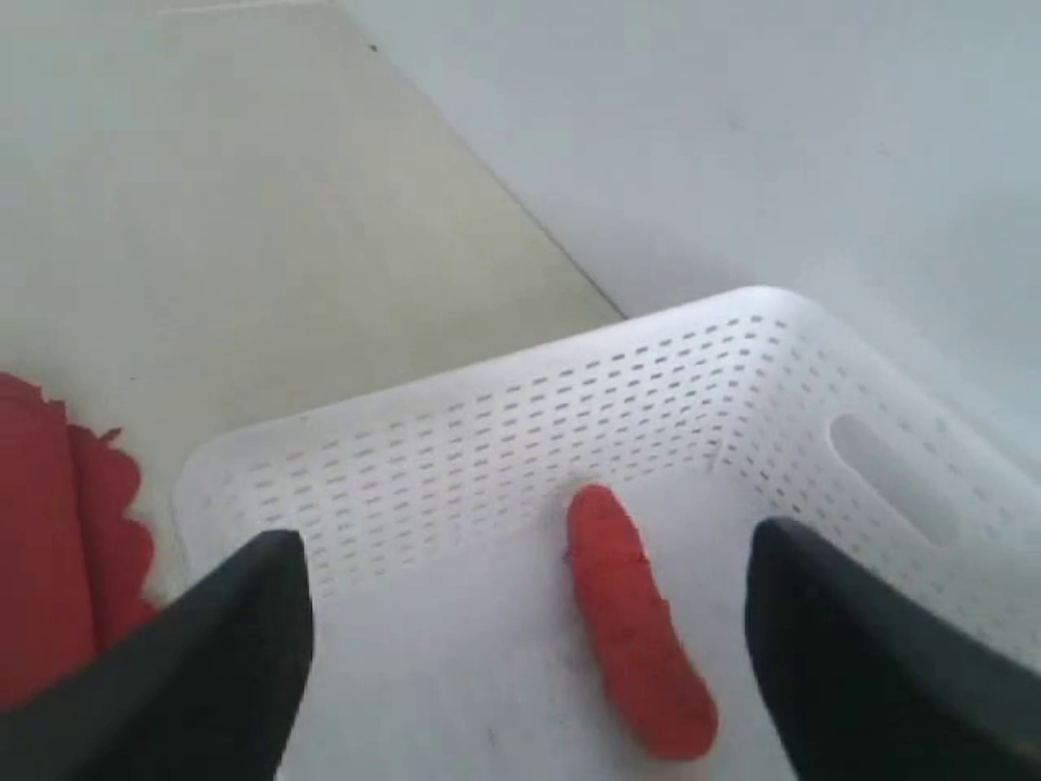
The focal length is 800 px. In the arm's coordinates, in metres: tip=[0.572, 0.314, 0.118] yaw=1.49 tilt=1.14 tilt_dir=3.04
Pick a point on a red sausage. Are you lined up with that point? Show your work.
Red sausage: at (638, 627)
Going straight down, the gripper lands: below the image
Offset right in the image ≈ 0.050 m
Offset up in the image ≈ 0.065 m
Image right, in the arm's axes = (cos(yaw), sin(yaw)) = (cos(1.49), sin(1.49)) = (0.081, 0.997)
Image up, in the arm's axes = (-sin(yaw), cos(yaw)) = (-0.997, 0.081)
Move = offset right × image right + offset up × image up = 0.050 × (0.081, 0.997) + 0.065 × (-0.997, 0.081) = (-0.061, 0.055) m
Target = tip + move = (0.572, 0.314) + (-0.061, 0.055) = (0.511, 0.369) m
Distance to move = √((-0.061)² + 0.055²) = 0.082 m
Lined up (within 0.02 m)? 0.082 ≥ 0.02, so no
